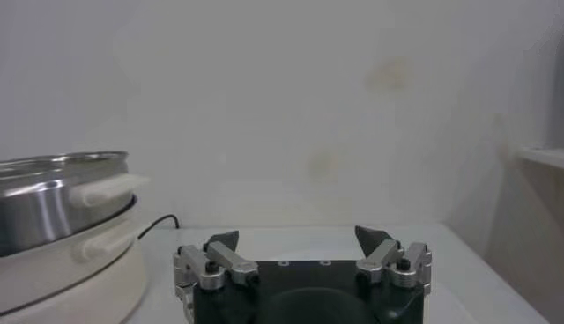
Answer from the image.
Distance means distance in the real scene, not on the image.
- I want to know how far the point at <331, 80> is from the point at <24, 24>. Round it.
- 68 cm
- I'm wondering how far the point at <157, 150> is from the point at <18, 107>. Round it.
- 35 cm
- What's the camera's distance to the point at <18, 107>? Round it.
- 68 cm
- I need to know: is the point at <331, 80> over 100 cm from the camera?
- nope
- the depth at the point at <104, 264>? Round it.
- 36 cm
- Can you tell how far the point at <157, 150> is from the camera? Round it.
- 67 cm
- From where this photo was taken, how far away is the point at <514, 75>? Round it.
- 56 cm
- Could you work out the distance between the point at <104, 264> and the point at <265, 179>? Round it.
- 36 cm
